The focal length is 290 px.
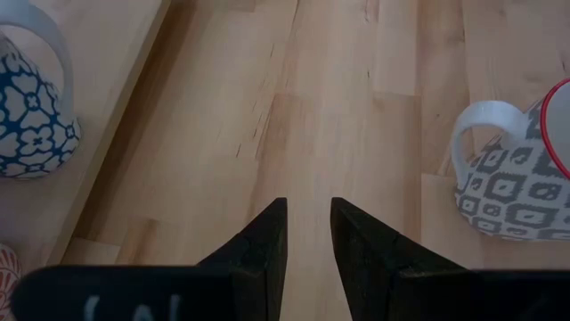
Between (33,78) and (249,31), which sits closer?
(33,78)

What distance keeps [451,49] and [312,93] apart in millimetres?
157

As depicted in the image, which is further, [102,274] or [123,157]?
[123,157]

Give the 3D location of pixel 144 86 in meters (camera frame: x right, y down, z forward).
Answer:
(-0.140, -0.076, 0.282)

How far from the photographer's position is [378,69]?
28.6 centimetres

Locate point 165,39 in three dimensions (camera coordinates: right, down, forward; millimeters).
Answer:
(-130, -132, 305)

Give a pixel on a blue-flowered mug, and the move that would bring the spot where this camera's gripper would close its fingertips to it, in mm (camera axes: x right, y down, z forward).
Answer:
(32,106), offset (-157, -52, 54)

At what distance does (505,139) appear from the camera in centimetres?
16.5

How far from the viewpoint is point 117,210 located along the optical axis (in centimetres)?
23.1

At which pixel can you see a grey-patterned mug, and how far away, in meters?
[516, 174], 0.159 meters

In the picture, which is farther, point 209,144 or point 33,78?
point 209,144

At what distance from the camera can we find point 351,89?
277 millimetres

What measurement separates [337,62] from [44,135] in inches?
9.70

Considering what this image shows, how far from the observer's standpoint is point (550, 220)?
156 millimetres

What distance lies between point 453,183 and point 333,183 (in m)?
0.10

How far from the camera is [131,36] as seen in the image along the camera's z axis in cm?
25.2

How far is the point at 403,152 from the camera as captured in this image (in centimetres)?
25.0

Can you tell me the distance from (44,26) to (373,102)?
239 mm

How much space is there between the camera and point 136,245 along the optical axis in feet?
0.72
